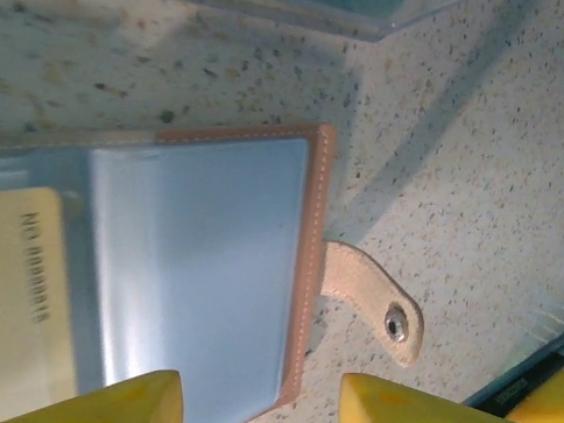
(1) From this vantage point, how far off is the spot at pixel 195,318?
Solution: About 12.2 centimeters
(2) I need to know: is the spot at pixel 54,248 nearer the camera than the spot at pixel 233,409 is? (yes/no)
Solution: Yes
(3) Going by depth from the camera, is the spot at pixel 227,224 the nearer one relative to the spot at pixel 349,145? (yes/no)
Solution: Yes
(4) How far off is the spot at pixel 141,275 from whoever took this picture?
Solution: About 10.8 centimeters
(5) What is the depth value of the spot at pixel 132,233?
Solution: About 10.2 centimeters
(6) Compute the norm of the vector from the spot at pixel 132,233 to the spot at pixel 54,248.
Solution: About 1.8 centimeters
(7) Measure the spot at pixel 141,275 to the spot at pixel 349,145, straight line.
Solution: About 8.3 centimeters
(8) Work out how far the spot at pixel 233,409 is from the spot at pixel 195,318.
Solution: About 4.3 centimeters
